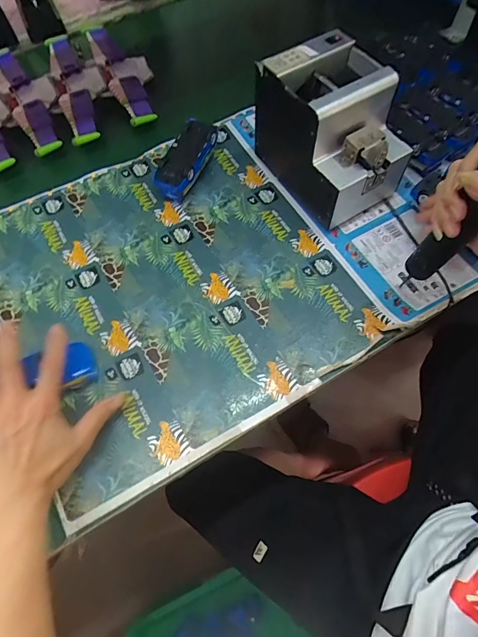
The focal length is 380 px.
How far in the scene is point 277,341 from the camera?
464 mm

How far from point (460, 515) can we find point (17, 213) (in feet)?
2.401

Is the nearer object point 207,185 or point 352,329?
point 352,329

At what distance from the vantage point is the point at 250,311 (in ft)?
1.590

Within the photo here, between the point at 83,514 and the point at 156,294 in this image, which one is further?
the point at 156,294

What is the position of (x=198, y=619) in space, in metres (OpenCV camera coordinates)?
(-0.093, 0.695, 0.860)

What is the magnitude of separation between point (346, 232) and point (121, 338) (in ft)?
1.102

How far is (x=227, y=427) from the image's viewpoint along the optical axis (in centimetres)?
41.9

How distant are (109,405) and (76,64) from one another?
630mm

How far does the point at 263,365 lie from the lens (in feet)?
1.481

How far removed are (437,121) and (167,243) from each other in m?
0.427

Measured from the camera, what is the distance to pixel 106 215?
560mm

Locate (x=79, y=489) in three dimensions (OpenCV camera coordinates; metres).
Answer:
(-0.169, 0.180, 0.397)

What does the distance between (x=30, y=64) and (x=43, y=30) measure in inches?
2.99

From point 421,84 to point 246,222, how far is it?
0.341 metres

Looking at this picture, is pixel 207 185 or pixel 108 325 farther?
pixel 207 185

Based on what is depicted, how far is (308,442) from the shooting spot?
0.951m

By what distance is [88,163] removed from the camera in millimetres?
653

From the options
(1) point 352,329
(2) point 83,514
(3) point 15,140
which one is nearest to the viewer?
(2) point 83,514

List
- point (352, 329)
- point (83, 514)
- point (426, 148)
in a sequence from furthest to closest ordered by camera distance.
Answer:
point (426, 148), point (352, 329), point (83, 514)

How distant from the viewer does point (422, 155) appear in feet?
1.769

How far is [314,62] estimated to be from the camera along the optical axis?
1.549 feet

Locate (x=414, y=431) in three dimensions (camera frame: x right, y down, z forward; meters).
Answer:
(0.516, 0.331, 1.105)
